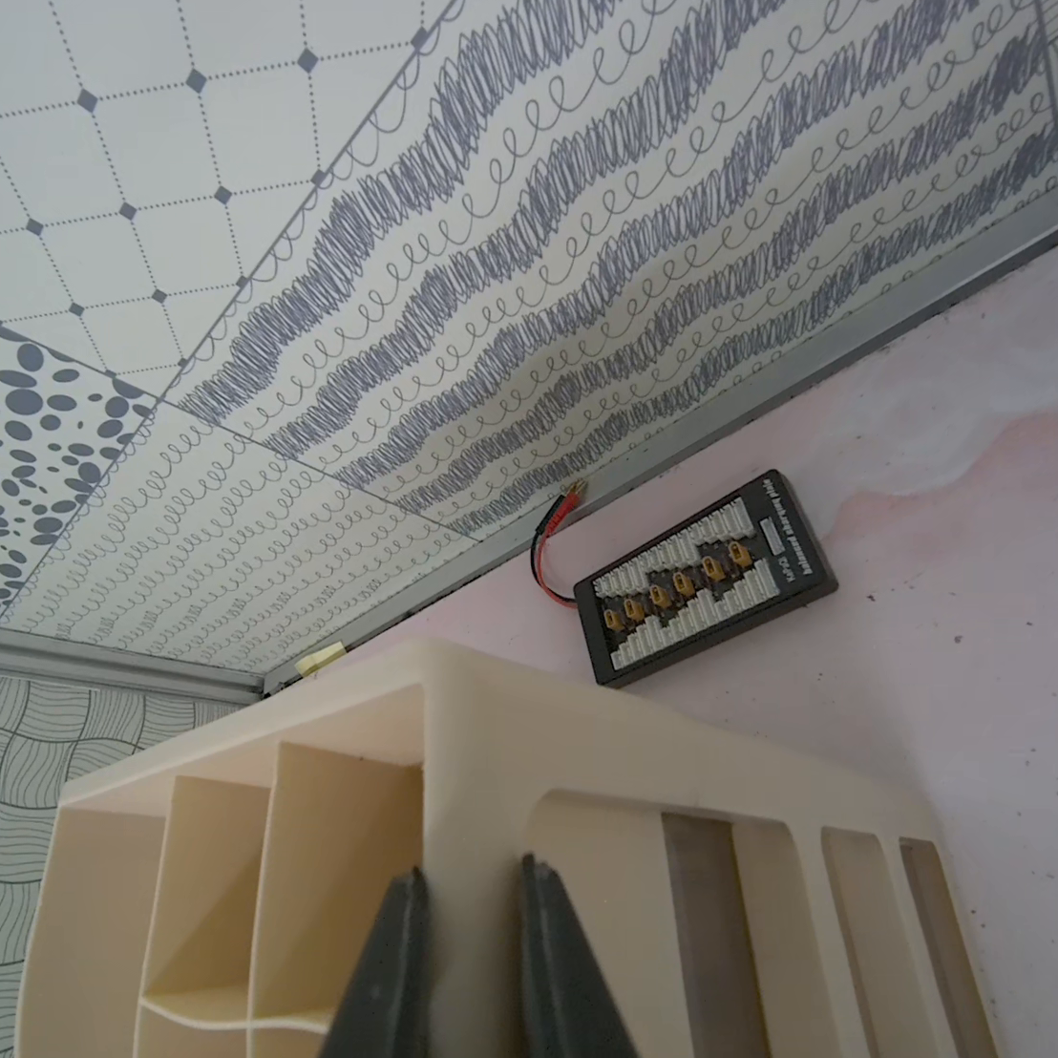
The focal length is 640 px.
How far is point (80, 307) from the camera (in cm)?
32.6
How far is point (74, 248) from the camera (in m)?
0.300
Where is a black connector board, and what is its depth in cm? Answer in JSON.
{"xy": [738, 564], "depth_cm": 35.2}
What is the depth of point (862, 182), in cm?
30.8
